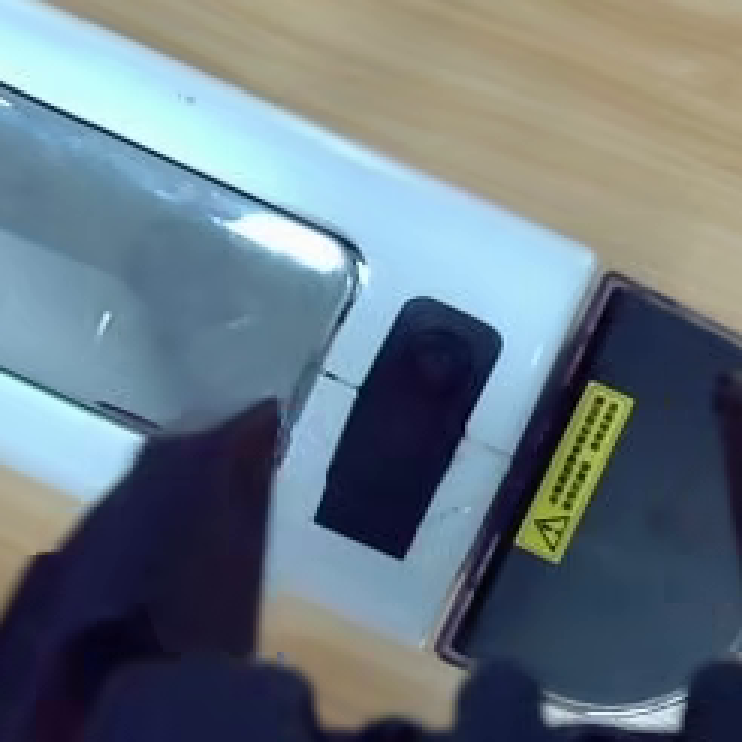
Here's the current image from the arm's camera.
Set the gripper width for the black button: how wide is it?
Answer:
Just about 2.1cm.
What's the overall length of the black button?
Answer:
close to 4.8cm
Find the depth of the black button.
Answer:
Close to 16.7cm.
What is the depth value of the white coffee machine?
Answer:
I'd say 16.9cm.
